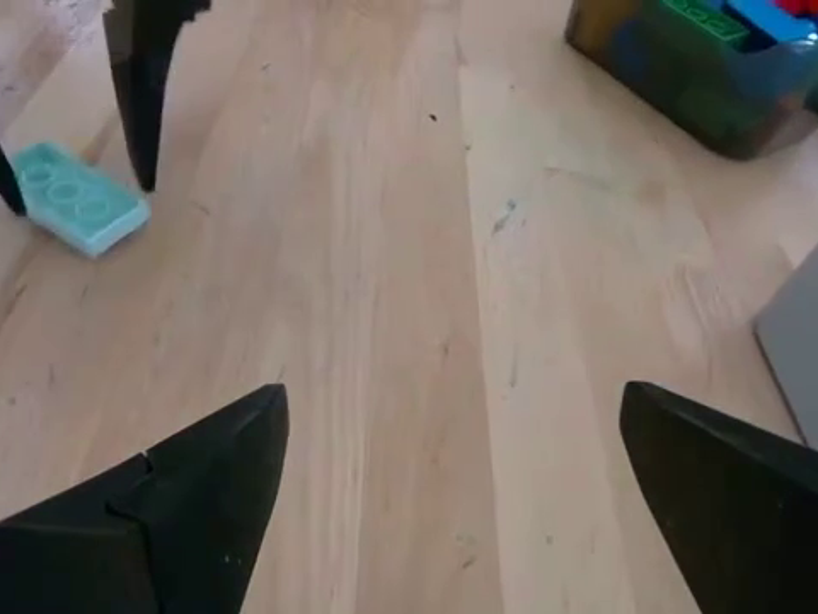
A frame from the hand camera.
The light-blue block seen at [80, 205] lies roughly 0.20 meters from the fingertips.
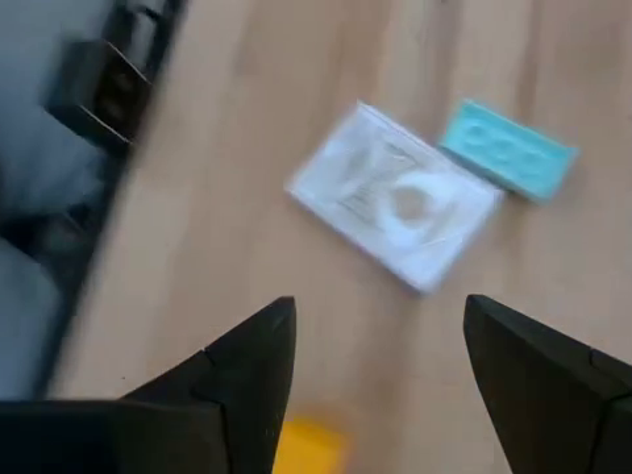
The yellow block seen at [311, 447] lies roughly 0.12 meters from the fingertips.
